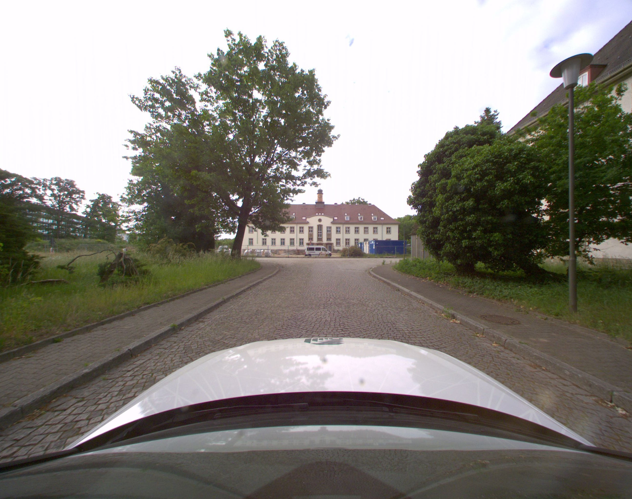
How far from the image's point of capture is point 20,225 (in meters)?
9.00

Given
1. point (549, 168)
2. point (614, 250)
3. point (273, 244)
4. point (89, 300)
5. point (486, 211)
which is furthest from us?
point (273, 244)

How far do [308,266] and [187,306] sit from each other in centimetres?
1439

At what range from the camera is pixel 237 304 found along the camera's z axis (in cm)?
677

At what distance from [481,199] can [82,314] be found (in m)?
11.1

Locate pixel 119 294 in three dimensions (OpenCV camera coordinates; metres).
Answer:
(-5.11, 1.16, 6.03)

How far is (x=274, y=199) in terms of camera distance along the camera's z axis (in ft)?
55.2

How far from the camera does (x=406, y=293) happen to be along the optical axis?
858 centimetres

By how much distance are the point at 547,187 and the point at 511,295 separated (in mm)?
3701

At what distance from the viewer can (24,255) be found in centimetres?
844

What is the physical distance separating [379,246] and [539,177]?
3733 centimetres

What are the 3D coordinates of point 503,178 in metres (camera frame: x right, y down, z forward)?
(5.87, -2.21, 7.59)

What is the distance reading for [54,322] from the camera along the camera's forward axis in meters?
4.30

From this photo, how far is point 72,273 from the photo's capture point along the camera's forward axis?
9.74 m

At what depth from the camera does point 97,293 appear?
6556 millimetres

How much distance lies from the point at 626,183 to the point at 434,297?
6.12 meters

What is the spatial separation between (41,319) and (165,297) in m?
2.47

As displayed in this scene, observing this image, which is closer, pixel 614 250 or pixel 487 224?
pixel 487 224

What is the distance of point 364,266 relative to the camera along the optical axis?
21224 mm

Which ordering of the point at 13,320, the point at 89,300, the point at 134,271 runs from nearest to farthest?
1. the point at 13,320
2. the point at 89,300
3. the point at 134,271

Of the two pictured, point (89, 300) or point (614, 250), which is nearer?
point (89, 300)

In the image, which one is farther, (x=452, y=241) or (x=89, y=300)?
(x=452, y=241)

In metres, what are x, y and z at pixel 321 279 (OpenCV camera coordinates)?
(0.08, 1.51, 11.39)
